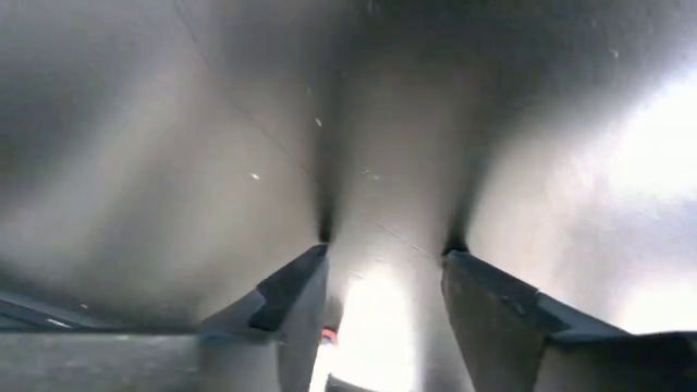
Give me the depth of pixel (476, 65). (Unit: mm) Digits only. 64
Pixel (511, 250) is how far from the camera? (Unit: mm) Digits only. 96
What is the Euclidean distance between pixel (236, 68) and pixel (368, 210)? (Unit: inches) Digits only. 1.8
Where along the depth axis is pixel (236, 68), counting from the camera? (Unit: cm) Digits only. 7.1
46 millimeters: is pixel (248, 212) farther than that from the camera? Yes.
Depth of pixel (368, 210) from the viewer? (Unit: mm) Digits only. 93
